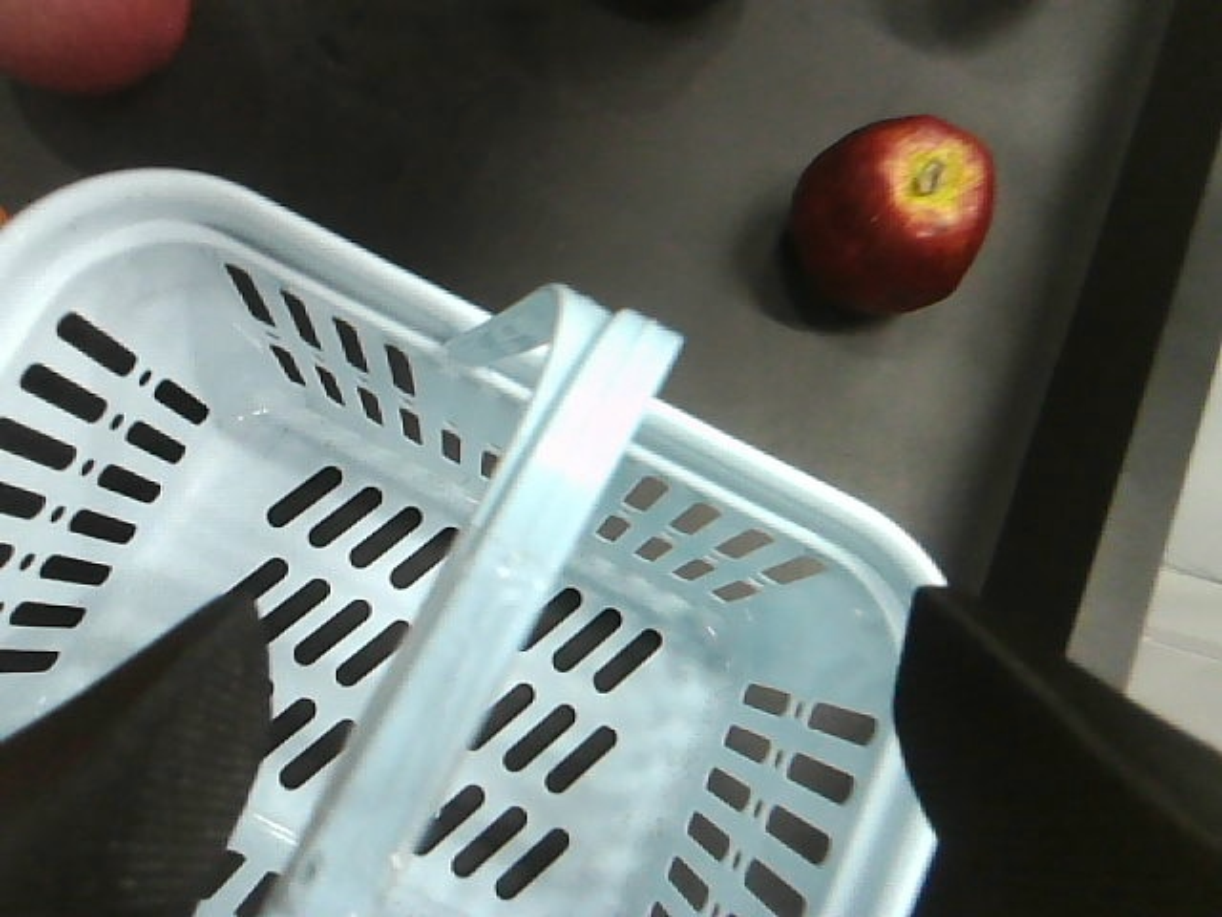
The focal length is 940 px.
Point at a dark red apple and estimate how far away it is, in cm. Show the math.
Position in the image: (894, 211)
Edge pixels: (789, 215), (993, 215)
Apparent size = 993 - 789 = 204 px
True size ≈ 7.6 cm
Depth = focal length * true size / apparent size = 940 * 7.6 / 204 = 35.0 cm
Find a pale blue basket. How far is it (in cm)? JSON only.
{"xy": [172, 249], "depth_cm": 26.0}
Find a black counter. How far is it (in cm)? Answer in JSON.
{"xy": [631, 153], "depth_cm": 43.1}
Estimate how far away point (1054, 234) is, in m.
0.436
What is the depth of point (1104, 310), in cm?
40.0
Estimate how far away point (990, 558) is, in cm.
39.7
